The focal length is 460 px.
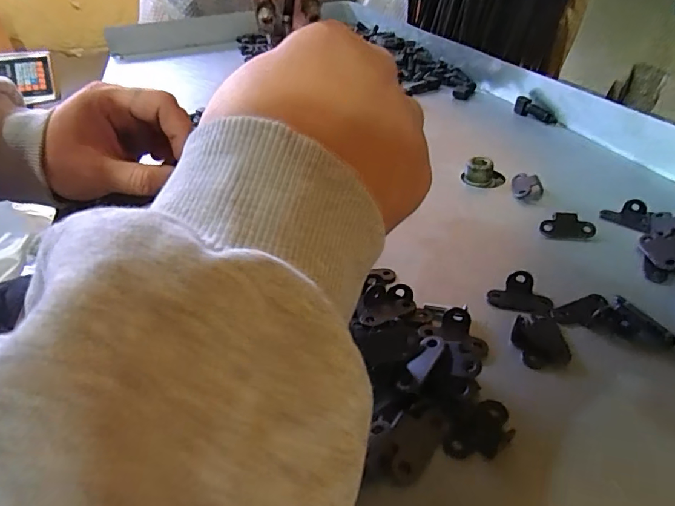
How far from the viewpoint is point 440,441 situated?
6.40 inches

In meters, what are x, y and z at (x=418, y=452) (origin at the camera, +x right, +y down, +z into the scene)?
(0.028, 0.068, 0.158)

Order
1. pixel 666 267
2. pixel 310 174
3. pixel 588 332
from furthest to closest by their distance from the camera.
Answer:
pixel 666 267 → pixel 588 332 → pixel 310 174

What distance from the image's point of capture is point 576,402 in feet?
0.569

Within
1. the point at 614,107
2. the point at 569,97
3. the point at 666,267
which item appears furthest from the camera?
the point at 569,97

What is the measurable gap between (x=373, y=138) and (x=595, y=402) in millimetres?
128

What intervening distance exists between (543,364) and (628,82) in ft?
0.848

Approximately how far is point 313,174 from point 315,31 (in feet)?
0.186

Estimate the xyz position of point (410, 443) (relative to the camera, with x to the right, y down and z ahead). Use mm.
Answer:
(25, 65, 158)

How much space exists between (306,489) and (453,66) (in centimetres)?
50.9

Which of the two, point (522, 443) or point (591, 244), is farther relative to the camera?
point (591, 244)

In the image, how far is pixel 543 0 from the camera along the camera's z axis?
42.68 inches

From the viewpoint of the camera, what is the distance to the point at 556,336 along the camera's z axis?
0.642ft

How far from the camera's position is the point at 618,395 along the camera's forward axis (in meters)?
0.175

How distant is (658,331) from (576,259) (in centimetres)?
5.9

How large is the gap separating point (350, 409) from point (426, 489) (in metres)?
0.064

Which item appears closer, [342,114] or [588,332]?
[342,114]

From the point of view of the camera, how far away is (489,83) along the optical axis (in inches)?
18.57

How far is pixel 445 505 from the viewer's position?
148mm

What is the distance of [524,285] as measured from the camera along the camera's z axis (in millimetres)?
224

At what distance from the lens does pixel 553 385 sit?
181mm

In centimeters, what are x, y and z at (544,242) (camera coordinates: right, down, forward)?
(11.6, -0.6, 25.7)

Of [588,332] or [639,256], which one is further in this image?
[639,256]
